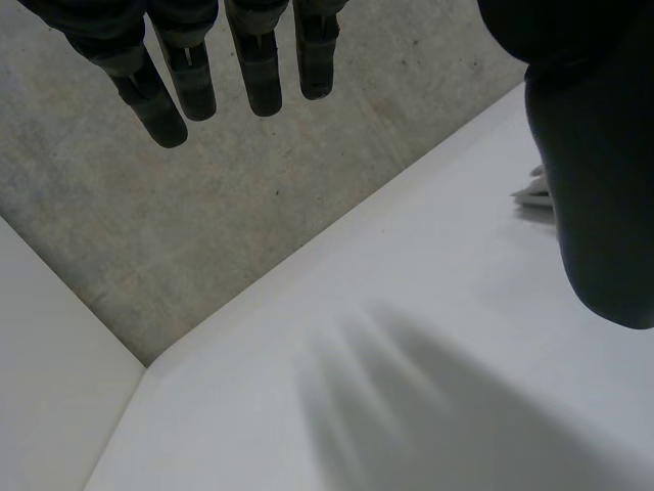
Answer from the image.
Is pixel column 231, row 467 more than 330 mm from where the picture was taken? Answer yes or no.

No

Along the viewing direction, how far away is pixel column 330, row 294 (mm)? Roughly is fine.

410 mm

how about pixel column 150, row 318, is it farther than 2000 mm from the camera
Answer yes or no.

No

Find the distance between pixel column 200, row 139 and the camera. I need it in mm. Roughly is fine.

645 mm

Please report the distance between the lens and pixel column 338, row 78. I need it in mm. Roughly is fine.

671 mm

I'm checking: pixel column 104, row 328 further than 1000 mm from the camera? Answer yes or no.

No

Pixel column 394, row 54 is how far from the camera (mm)? Roughly is fine.

683 mm

